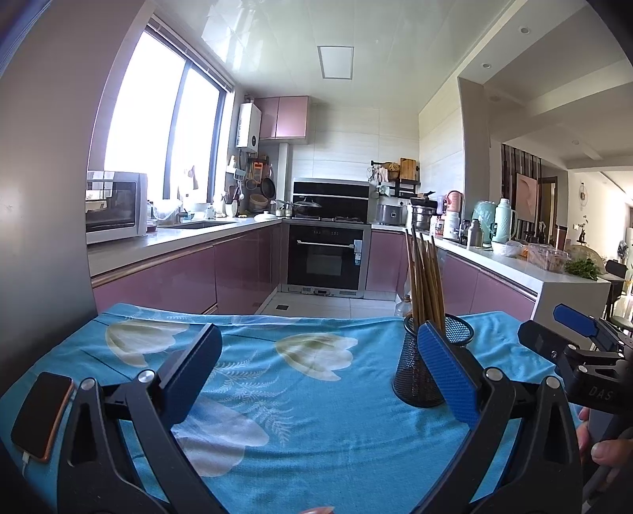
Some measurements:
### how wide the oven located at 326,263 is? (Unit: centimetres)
83.3 centimetres

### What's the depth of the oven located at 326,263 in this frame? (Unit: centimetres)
252.0 centimetres

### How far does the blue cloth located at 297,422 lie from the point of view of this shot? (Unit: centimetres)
21.7 centimetres

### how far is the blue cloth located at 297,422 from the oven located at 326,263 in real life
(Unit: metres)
2.307 metres

